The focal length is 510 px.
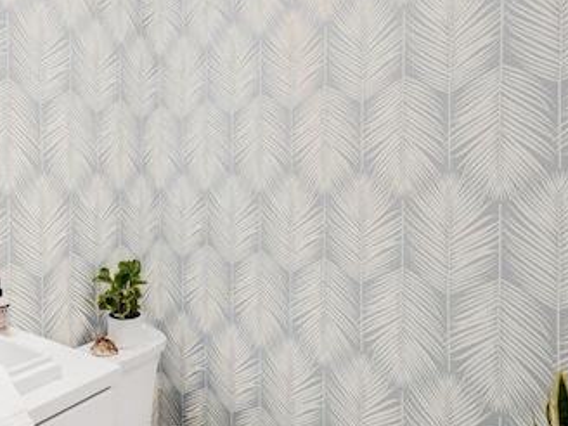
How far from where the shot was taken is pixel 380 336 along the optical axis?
1.66m

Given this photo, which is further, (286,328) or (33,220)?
(286,328)

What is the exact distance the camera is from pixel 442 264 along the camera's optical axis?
1.57 meters

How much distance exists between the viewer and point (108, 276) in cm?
171

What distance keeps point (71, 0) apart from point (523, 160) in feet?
4.71

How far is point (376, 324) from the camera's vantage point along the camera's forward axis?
166cm

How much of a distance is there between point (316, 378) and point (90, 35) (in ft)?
4.57

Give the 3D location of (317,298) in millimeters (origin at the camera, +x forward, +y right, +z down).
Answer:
(1736, 94, 274)

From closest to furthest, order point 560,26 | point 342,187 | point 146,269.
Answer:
point 560,26, point 342,187, point 146,269

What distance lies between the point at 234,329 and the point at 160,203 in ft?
1.81

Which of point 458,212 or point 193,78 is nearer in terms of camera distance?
point 458,212

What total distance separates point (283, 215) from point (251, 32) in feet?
2.10

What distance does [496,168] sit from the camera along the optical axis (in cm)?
150

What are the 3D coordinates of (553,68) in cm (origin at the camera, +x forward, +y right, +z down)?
(143, 65, -37)

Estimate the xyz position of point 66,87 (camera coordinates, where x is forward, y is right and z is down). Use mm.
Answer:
(1601, -728, -422)

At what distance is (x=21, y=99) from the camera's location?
1.45 m

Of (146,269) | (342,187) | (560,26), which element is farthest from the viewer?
(146,269)

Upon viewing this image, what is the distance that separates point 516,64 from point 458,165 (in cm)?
29

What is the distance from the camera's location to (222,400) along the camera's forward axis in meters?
1.91

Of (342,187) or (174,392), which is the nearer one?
(342,187)

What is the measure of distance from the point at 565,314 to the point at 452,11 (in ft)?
2.75

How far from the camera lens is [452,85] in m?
1.53

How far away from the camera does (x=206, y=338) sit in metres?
1.91
